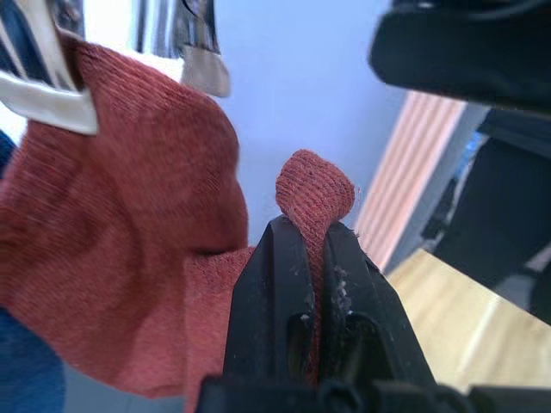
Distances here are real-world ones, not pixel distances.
> need distance the spot at column 115, row 92 to the spot at column 114, row 301
~66 mm
> What distance is there between the spot at column 133, row 120 and the rust-red sock near column 313, row 194? Not visible? Then just say 'absent'.
~45 mm
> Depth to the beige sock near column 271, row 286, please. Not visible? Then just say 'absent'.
absent
